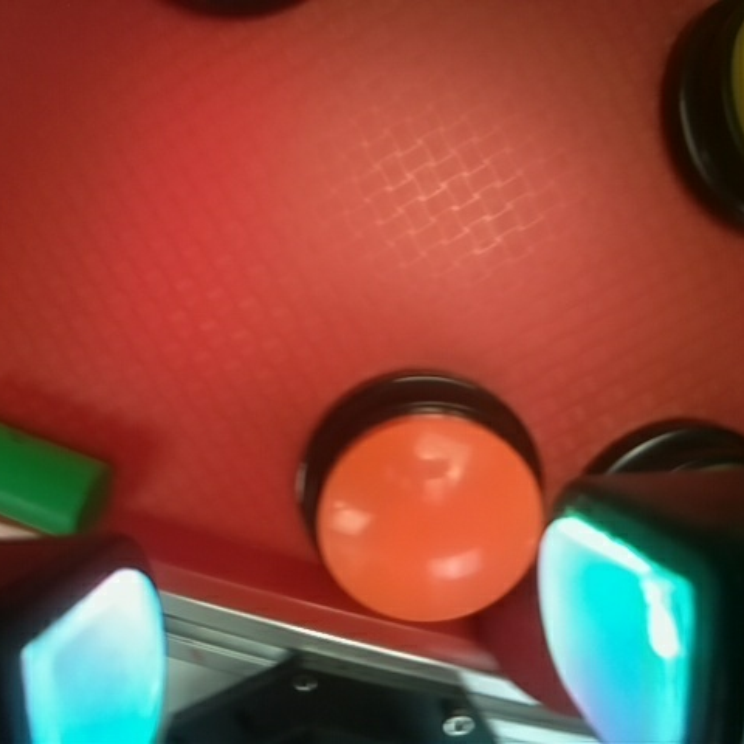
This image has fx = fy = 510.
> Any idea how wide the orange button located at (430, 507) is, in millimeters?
Around 70 millimeters across.
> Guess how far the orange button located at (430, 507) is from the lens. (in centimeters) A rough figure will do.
Close to 16 centimeters.
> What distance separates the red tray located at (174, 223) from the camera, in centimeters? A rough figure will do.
That's 17 centimeters.
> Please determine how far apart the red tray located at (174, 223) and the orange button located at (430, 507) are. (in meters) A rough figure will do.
Around 0.13 meters, point to point.
